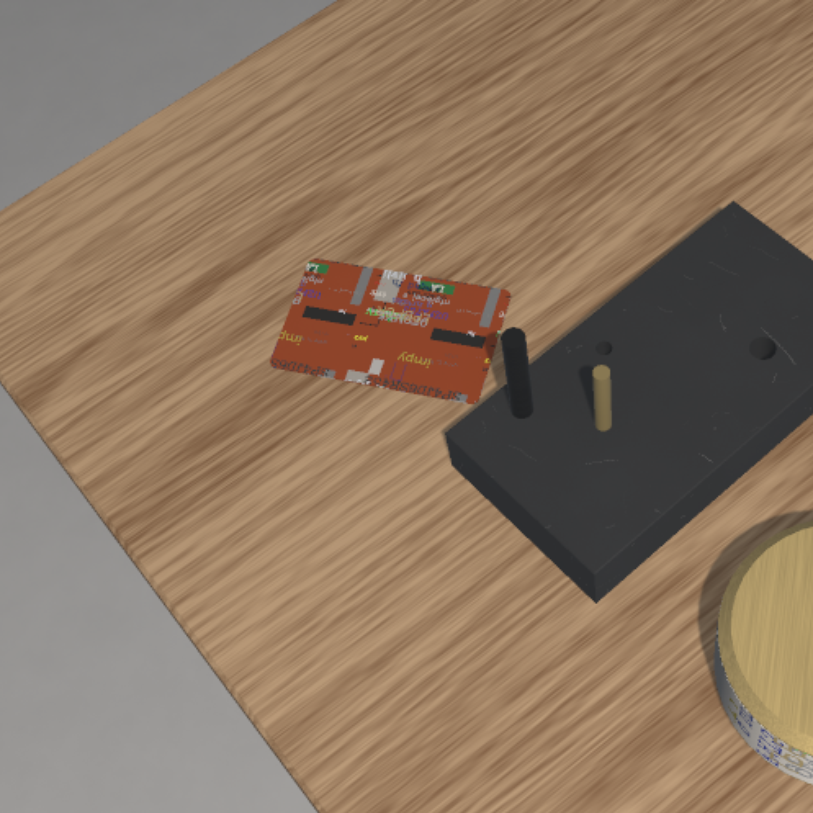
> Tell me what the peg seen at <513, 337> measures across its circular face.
8 mm
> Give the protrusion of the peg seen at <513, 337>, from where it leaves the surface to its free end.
46 mm
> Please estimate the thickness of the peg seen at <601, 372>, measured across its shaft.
6 mm
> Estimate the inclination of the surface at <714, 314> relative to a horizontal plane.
0 deg
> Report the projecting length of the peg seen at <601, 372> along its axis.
34 mm
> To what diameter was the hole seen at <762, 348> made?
10 mm
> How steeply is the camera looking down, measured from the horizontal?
58 deg
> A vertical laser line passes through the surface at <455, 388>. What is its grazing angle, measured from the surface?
90 deg
